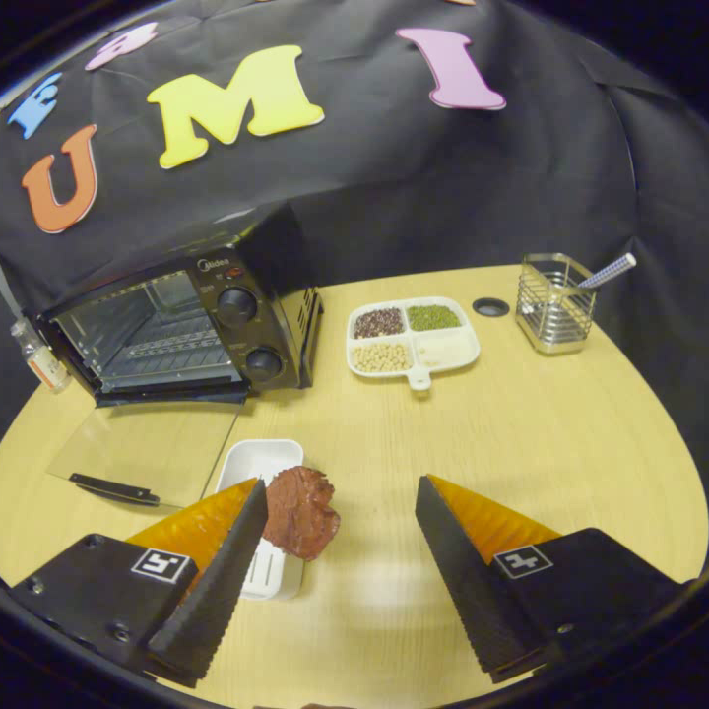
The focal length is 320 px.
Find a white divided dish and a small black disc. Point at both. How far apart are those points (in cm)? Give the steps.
White divided dish: pixel (456, 356), depth ≈ 33.7 cm
Small black disc: pixel (490, 306), depth ≈ 41.7 cm
Difference in the image plane ≈ 12.1 cm
Depth difference = 41.7 - 33.7 = 8.0 cm
Distance = √(difference in the image plane² + depth difference²) = √(12.1² + 8.0²) = 14.5 cm
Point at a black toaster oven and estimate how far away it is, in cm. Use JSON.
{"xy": [186, 325], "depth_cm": 44.4}
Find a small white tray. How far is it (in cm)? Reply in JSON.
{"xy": [262, 463], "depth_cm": 24.7}
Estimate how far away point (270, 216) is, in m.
0.309
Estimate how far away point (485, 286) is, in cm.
46.8
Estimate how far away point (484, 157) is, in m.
0.454
